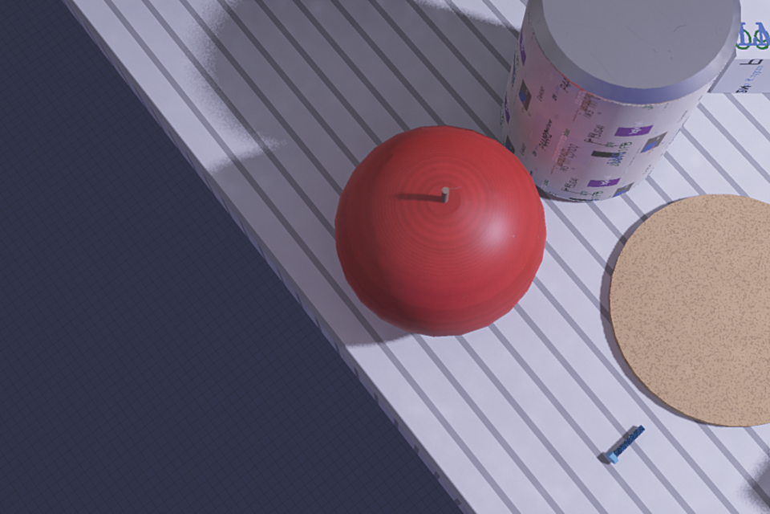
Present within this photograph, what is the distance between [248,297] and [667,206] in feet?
2.872

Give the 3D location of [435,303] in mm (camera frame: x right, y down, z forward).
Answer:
(19, 17, 373)

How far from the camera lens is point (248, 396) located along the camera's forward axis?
4.039ft

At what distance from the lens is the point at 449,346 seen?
0.431 metres

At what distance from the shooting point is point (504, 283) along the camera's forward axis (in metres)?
0.376

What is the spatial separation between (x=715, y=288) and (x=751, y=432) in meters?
0.061

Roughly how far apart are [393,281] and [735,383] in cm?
15.7

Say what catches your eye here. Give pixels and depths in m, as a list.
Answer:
- can (609, 87): 0.344 m

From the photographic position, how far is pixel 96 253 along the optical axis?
128.2 centimetres

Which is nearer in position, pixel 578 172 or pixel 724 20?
pixel 724 20

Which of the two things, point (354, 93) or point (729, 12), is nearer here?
point (729, 12)

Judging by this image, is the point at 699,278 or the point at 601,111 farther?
the point at 699,278

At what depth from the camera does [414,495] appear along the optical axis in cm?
119.7

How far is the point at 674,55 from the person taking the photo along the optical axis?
346 mm

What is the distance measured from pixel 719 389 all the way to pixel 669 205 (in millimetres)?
82

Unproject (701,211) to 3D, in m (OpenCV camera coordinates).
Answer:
(0.138, -0.020, 0.442)

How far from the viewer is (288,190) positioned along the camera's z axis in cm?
45.1

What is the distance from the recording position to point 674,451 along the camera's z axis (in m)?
0.418
